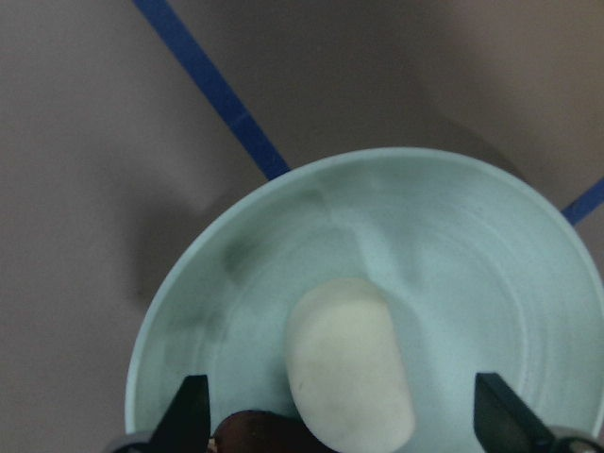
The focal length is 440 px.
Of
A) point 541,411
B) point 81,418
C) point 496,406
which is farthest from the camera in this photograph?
point 541,411

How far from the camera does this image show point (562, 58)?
185 mm

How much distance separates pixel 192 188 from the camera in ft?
0.56

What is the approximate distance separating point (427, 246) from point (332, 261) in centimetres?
4.2

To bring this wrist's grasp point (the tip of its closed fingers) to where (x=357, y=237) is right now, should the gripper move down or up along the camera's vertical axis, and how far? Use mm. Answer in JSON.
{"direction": "up", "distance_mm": 54}

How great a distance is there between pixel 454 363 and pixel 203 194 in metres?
0.14

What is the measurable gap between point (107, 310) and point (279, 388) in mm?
78

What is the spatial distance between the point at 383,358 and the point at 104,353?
0.365ft

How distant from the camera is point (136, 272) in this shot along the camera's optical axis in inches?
6.77

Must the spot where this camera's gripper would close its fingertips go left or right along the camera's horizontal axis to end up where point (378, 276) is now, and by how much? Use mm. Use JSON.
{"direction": "right", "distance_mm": 19}

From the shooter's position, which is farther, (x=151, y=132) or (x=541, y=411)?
(x=541, y=411)

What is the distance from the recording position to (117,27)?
156mm

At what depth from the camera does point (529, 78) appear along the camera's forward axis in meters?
0.18

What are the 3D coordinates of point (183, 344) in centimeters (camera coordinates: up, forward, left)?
(-4.7, 17.0, 4.8)

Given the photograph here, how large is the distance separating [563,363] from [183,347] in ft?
0.54

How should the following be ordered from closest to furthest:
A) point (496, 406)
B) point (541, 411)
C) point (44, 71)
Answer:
point (496, 406), point (44, 71), point (541, 411)

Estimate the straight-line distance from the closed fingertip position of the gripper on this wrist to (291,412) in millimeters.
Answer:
42

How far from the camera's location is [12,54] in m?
0.15

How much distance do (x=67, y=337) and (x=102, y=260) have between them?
3.5 cm

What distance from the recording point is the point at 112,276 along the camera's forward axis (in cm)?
17.1

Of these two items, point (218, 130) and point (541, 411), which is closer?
point (218, 130)

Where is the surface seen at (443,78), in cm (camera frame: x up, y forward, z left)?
(6.0, 17.8, -5.6)

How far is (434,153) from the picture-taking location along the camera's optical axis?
6.15 inches

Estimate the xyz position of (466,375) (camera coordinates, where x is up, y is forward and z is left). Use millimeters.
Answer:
(-69, 201, -74)

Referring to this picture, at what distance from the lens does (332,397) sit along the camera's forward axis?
150mm

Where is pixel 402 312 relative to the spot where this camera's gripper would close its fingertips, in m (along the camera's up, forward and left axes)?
(0.020, 0.030, -0.030)
